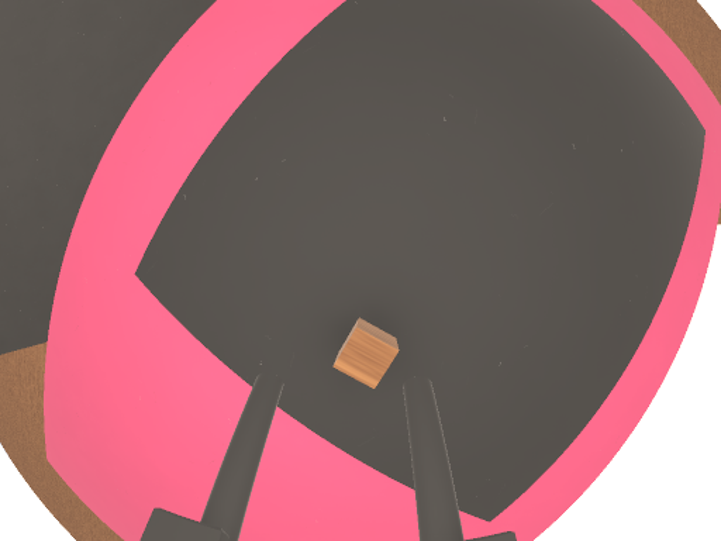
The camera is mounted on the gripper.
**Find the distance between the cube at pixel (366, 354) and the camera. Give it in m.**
0.145 m

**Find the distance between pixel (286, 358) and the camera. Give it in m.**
0.172 m

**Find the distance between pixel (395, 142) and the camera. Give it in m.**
0.164 m

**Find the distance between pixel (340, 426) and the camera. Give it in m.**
0.173 m

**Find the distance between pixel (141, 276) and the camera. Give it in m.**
0.176 m

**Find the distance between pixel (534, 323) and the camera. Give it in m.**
0.164 m

